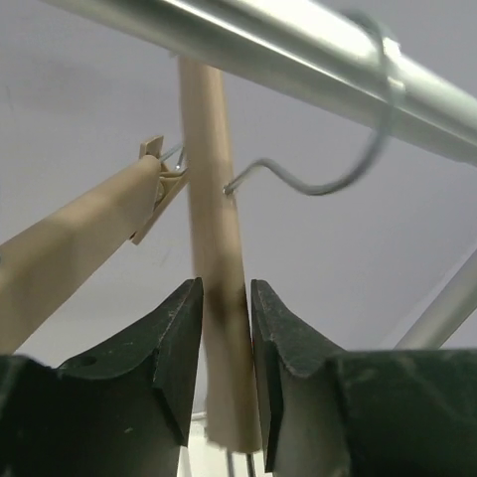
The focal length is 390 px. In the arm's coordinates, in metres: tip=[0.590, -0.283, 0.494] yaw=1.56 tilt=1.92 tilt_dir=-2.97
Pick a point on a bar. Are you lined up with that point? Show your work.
Bar: pixel (294, 47)
Spot straight below the gripper: (226, 286)
Offset right in the picture: about -0.022 m (measured in the arm's xy plane; from this camera angle, the point appears right of the landing spot)
Offset up in the picture: about -0.033 m (measured in the arm's xy plane; from this camera angle, the point appears above the landing spot)
Picture right, in the arm's axes = (cos(yaw), sin(yaw)) = (cos(1.56), sin(1.56)) = (0.011, 1.000)
Picture up, in the arm's axes = (-sin(yaw), cos(yaw)) = (-1.000, 0.011)
Move = offset right * picture right + offset up * picture up = -0.022 * (0.011, 1.000) + (-0.033) * (-1.000, 0.011) = (0.033, -0.022) m
New position = tip + move = (0.590, -0.283) + (0.033, -0.022) = (0.623, -0.305) m
Length of the move = sqrt(0.033^2 + (-0.022)^2) = 0.040 m
Lined up (within 0.02 m)? 0.040 >= 0.02, so no
